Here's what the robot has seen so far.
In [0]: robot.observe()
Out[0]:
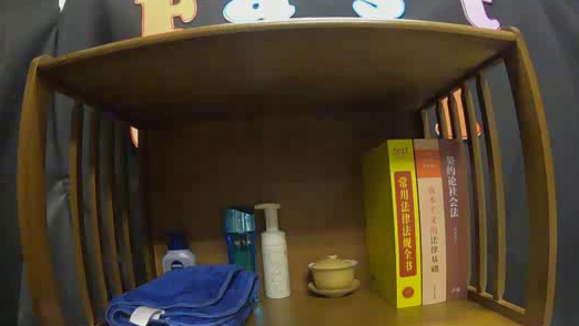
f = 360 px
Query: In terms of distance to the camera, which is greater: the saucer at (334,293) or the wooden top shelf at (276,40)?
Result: the saucer
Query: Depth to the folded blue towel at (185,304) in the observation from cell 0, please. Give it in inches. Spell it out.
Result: seventeen inches
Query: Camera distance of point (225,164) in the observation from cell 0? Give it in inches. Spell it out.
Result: twenty-nine inches
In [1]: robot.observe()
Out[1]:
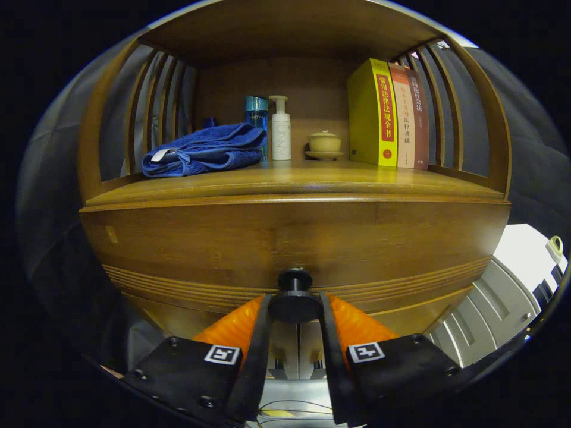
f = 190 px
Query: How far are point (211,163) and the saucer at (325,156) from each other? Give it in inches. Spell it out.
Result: eleven inches
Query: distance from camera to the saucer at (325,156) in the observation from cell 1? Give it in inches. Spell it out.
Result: eighteen inches
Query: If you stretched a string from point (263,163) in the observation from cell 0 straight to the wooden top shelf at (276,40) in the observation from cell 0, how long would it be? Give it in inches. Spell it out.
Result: fourteen inches
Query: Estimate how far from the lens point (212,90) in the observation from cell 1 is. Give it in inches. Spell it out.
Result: eighteen inches
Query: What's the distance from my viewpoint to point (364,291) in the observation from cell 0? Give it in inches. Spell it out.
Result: twenty-five inches
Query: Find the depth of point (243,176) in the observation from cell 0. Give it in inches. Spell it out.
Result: twenty-eight inches
